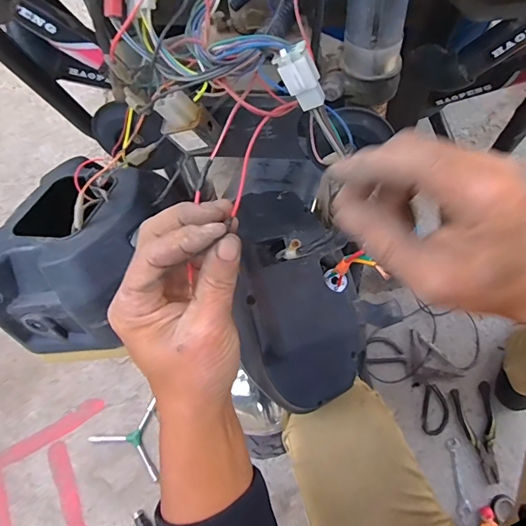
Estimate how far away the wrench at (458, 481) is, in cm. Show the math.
Edges: (453, 437), (466, 524)
Actual size across the line of sight ≈ 18.1 cm
Apparent size = √((466 - 453)² + (524 - 437)²) = 88 px
Focal length ≈ 410 px
Depth = focal length · actual size / apparent size = 410 · 18.1 / 88 = 84.3 cm
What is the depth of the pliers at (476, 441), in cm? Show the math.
Edges: (478, 392), (499, 478)
Actual size across the line of sight ≈ 18.6 cm
Apparent size = √((499 - 478)² + (478 - 392)²) = 89 px
Depth = focal length · actual size / apparent size = 410 · 18.6 / 89 = 85.7 cm
